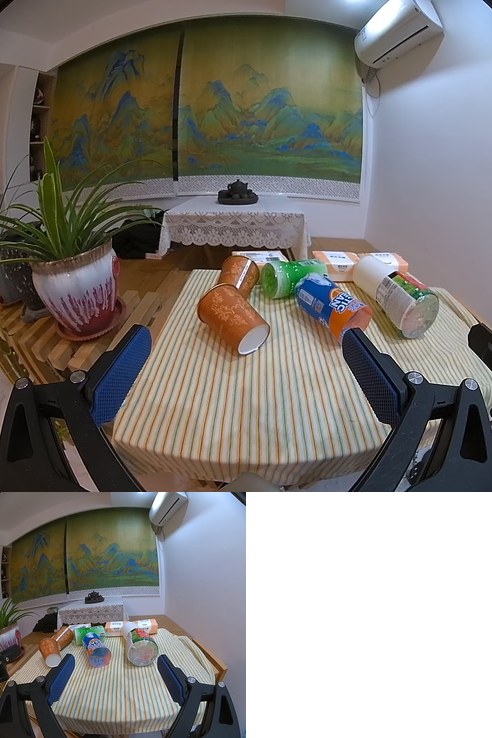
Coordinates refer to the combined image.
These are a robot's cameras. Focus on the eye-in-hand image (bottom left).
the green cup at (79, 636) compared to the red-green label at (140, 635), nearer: the red-green label
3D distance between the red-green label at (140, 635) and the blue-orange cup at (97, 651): 0.12 m
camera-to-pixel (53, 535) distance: 1.43 m
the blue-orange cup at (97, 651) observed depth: 0.29 m
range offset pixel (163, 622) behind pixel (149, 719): 1.40 m
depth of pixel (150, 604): 1.89 m
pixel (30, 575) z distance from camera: 1.59 m
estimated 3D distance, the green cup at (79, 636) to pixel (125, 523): 1.98 m
